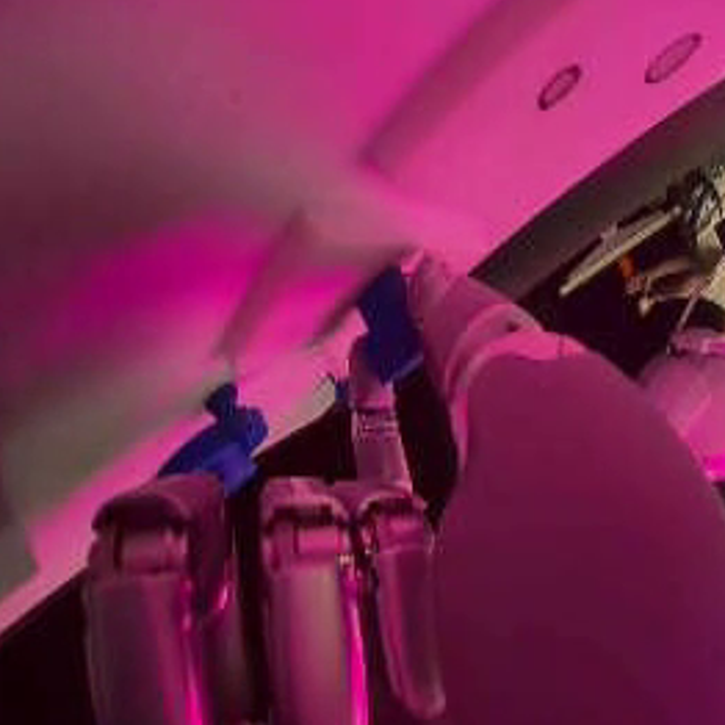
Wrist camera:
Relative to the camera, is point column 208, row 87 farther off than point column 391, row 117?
No
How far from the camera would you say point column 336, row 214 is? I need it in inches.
Approximately 3.6 in
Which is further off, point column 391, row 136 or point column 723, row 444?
Point column 723, row 444
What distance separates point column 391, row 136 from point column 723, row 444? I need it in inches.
Approximately 11.6 in
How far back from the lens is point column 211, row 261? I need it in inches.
Approximately 3.2 in
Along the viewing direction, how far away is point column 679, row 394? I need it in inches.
Approximately 7.6 in
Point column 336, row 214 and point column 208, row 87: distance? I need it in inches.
Approximately 1.8 in
